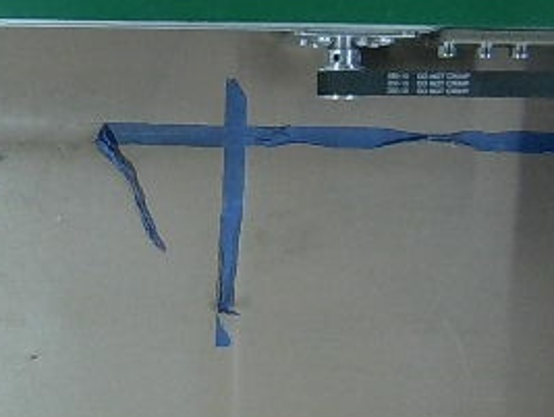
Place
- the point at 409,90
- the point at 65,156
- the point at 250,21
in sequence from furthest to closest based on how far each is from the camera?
the point at 65,156 > the point at 409,90 > the point at 250,21

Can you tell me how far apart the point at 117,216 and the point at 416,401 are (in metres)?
0.17

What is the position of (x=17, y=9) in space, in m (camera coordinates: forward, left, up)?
(0.374, 0.102, 0.079)

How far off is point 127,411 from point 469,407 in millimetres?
167

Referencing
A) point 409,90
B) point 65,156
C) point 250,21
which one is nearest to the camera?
point 250,21

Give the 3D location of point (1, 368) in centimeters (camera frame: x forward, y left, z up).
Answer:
(46.0, 13.5, -7.9)

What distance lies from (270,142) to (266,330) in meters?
0.09

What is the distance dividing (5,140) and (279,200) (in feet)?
0.44

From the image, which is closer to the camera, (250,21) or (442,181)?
(250,21)

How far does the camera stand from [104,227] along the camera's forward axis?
1.505ft

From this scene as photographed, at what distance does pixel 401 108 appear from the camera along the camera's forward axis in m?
0.47

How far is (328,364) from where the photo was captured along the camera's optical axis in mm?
476

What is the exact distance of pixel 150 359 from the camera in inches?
18.40

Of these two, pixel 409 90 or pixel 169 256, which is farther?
pixel 169 256

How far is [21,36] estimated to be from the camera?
0.45m

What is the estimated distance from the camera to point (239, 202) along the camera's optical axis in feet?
1.52

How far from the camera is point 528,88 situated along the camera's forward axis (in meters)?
0.41

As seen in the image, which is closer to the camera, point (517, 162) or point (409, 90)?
point (409, 90)

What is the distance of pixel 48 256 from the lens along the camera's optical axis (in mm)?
457

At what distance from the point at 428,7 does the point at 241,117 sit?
0.354 ft

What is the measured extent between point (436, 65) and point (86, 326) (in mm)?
203

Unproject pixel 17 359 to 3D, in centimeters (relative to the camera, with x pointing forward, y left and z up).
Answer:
(46.1, 12.7, -7.4)

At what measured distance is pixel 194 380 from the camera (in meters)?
0.47
